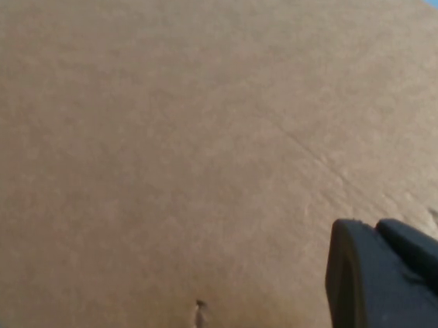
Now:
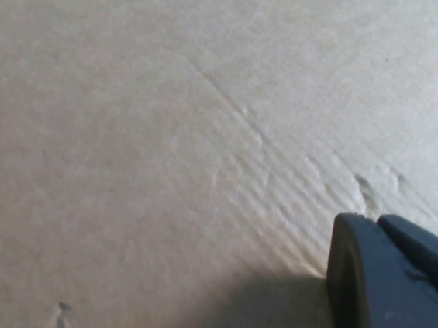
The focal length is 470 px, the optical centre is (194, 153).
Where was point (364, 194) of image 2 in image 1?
[437, 223]
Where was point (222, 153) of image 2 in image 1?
[310, 191]
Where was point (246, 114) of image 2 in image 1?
[325, 162]
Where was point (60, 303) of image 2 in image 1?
[197, 301]
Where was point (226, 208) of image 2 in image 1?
[320, 232]
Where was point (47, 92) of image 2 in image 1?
[169, 150]
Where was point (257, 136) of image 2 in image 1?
[338, 178]
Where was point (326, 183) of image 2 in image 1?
[403, 214]
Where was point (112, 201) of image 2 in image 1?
[227, 226]
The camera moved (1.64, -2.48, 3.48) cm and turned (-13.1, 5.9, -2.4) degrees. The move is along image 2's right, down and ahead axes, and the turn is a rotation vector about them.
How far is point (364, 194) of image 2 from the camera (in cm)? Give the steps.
Match in image 1: (437, 223)
Lens distortion: small
With the camera's turn undone = (437, 223) rotated by (13.1, -5.9, 2.4) degrees = (376, 123)
Parallax in y = 123 - 194 = -71 px
Pixels from centre = 123 - 153 = -30 px
Depth = (focal length * move down - pixels from centre * move ahead) / parallax = (470 * (-2.48) - (-30) * 3.48) / (-71) = (-1165.6 - (-104.4)) / (-71) = -1061.2 / (-71) = 14.9 cm
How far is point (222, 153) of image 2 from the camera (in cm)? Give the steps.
Match in image 1: (310, 191)
Lens distortion: small
With the camera's turn undone = (310, 191) rotated by (13.1, -5.9, 2.4) degrees = (261, 87)
Parallax in y = 87 - 153 = -66 px
Pixels from centre = 87 - 153 = -66 px
Depth = (focal length * move down - pixels from centre * move ahead) / parallax = (470 * (-2.48) - (-66) * 3.48) / (-66) = (-1165.6 - (-229.68)) / (-66) = -935.92 / (-66) = 14.2 cm
